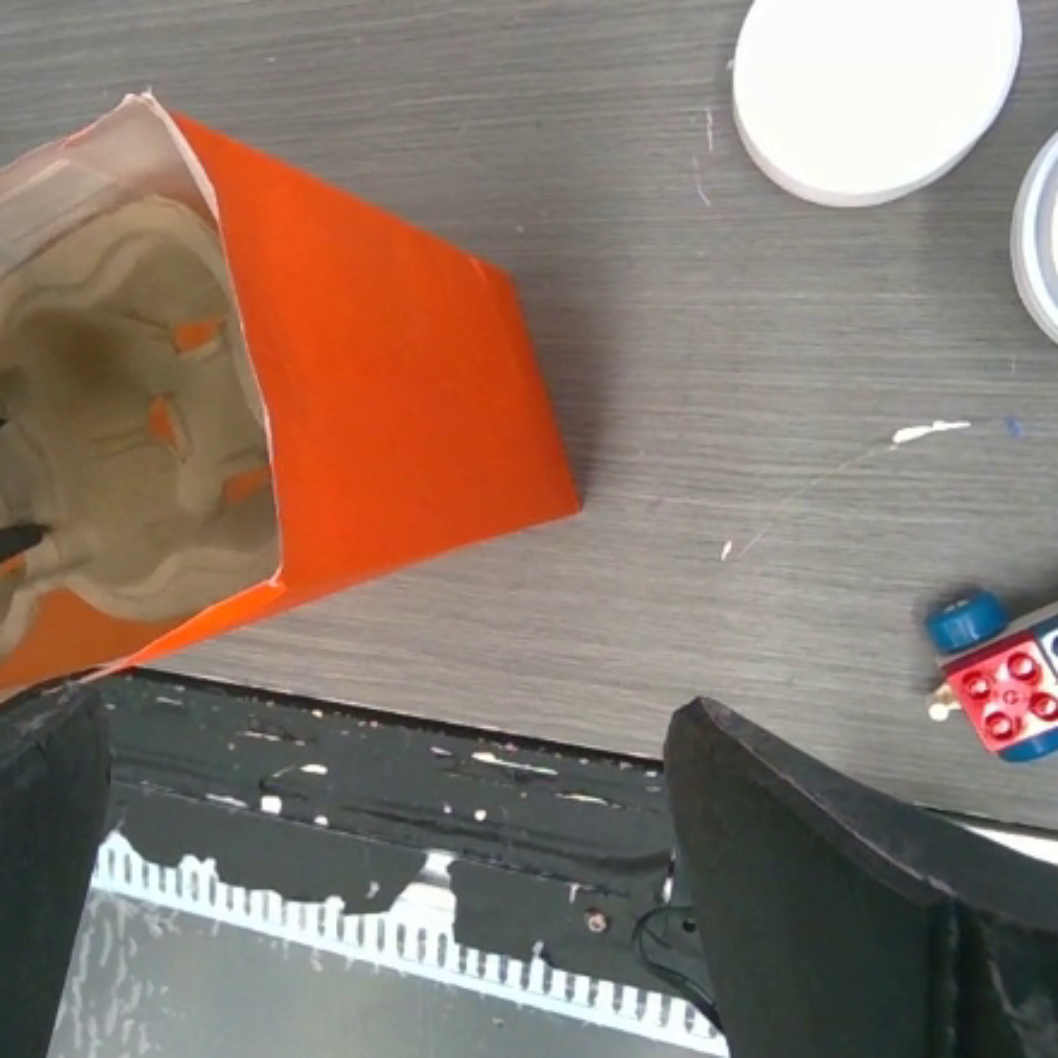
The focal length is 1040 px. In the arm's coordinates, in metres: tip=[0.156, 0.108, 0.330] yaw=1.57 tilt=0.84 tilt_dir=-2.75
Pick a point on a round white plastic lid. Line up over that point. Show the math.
Round white plastic lid: at (866, 73)
Where the gripper would land: (689, 550)
Error right in the image ≈ 0.062 m
Error up in the image ≈ 0.176 m
Image right, in the arm's axes = (cos(yaw), sin(yaw)) = (cos(1.57), sin(1.57)) = (0.001, 1.000)
Image up, in the arm's axes = (-sin(yaw), cos(yaw)) = (-1.000, 0.001)
Move = error right × image right + error up × image up = 0.062 × (0.001, 1.000) + 0.176 × (-1.000, 0.001) = (-0.176, 0.062) m
Target = tip + move = (0.156, 0.108) + (-0.176, 0.062) = (-0.020, 0.170) m
Length of the move = √((-0.176)² + 0.062²) = 0.187 m
Lined up already (within 0.02 m)? 0.187 ≥ 0.02, so no
